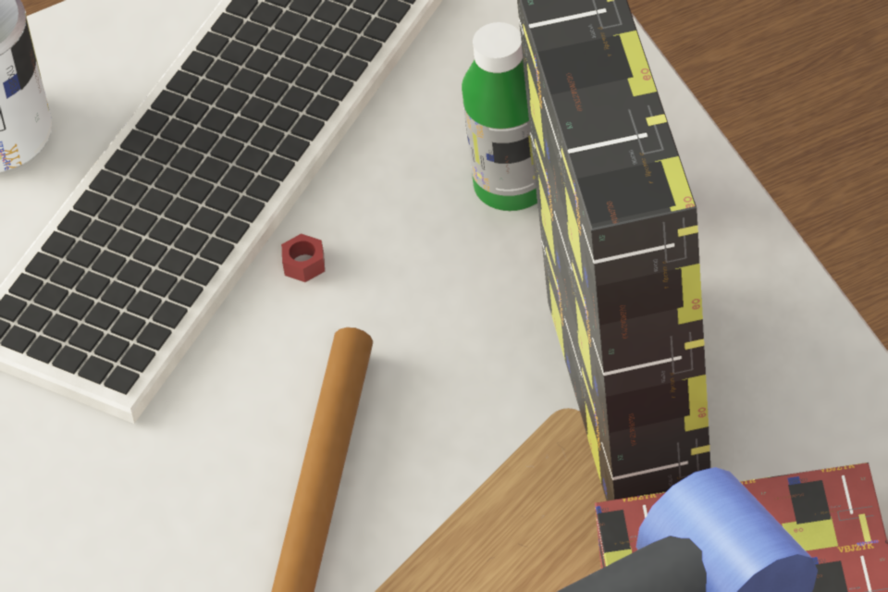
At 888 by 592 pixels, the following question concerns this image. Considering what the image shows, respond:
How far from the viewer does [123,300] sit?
241.3cm

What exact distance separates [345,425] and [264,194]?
199mm

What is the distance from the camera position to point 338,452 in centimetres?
231.7

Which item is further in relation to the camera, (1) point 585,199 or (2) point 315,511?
(2) point 315,511

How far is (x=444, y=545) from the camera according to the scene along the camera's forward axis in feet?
7.522

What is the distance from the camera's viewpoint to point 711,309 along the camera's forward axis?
7.842 ft

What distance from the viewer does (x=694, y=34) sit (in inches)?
146.45

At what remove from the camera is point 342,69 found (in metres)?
2.522

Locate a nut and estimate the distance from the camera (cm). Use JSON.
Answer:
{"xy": [300, 249], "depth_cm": 244.2}

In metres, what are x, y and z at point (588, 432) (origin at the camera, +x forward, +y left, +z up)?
(2.320, -0.087, -0.082)

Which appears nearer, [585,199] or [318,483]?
[585,199]

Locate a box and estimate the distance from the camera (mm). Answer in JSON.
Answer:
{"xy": [617, 244], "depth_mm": 2081}

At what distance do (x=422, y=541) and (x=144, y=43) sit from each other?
1.507 ft

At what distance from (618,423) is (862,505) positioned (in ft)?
0.480

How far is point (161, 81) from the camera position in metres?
2.534

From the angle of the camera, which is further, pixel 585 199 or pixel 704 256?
pixel 704 256

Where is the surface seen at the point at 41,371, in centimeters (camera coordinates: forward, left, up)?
(238.6, 24.8, -4.6)

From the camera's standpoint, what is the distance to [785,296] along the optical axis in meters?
2.392

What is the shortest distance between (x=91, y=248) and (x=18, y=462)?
15.9 centimetres
